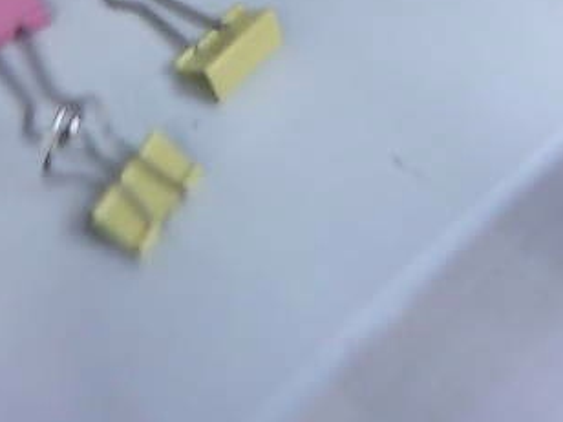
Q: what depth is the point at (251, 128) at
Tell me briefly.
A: The camera is separated from the point at (251, 128) by 0.212 m.
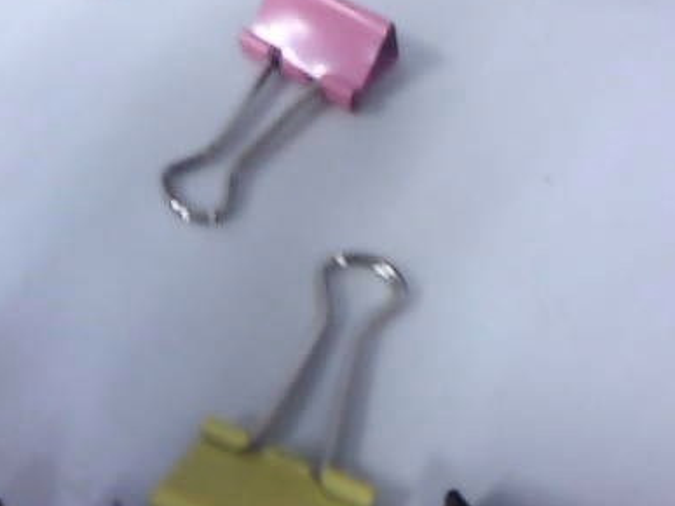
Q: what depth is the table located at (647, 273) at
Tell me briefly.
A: The camera is separated from the table located at (647, 273) by 0.124 m.
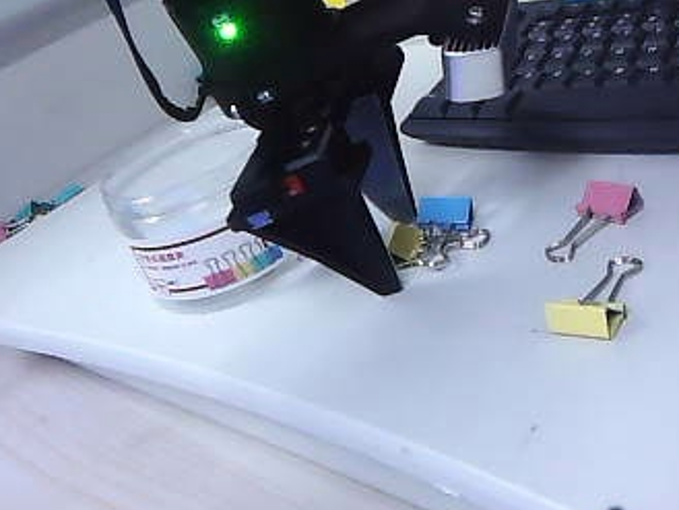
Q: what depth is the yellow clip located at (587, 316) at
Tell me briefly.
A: The camera is separated from the yellow clip located at (587, 316) by 0.340 m.
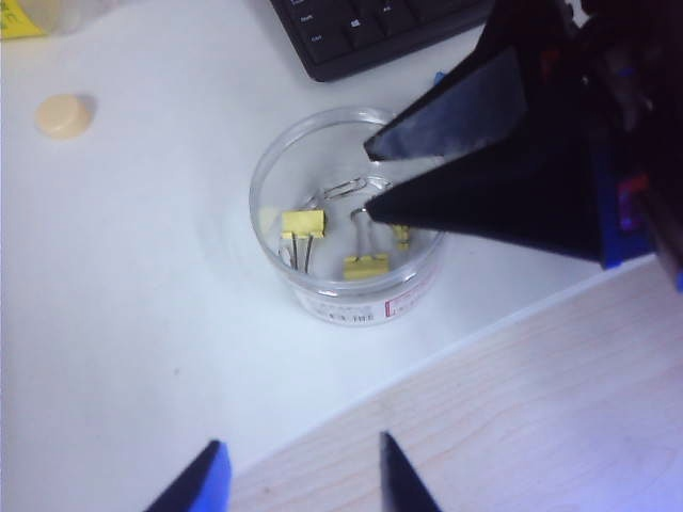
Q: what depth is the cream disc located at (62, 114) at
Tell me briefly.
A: The camera is separated from the cream disc located at (62, 114) by 0.335 m.
